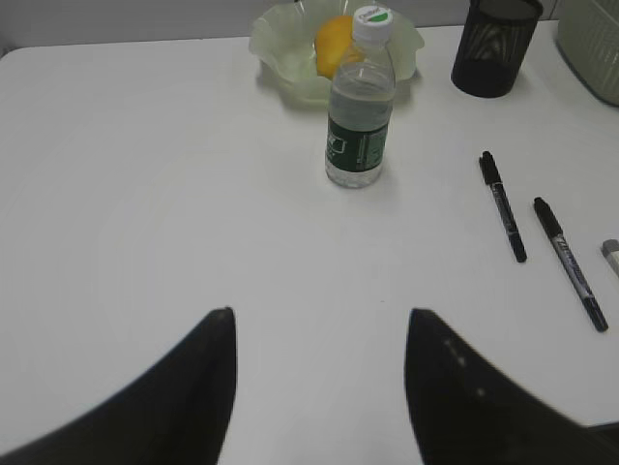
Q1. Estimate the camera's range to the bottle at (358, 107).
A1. 41.7 centimetres

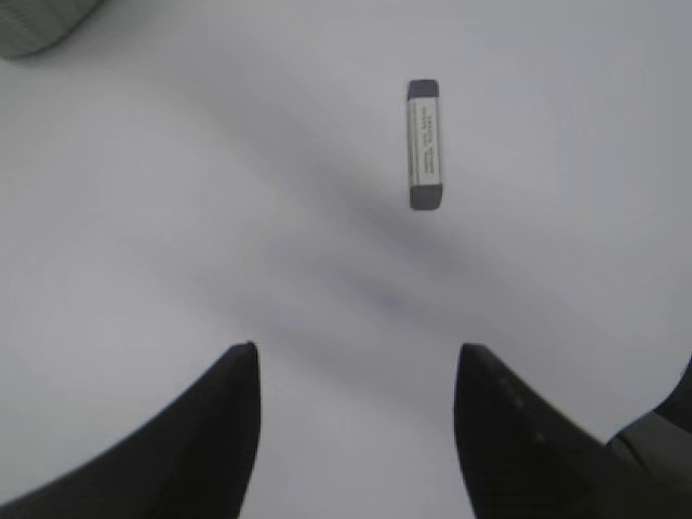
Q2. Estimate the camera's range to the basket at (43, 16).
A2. 22.8 centimetres

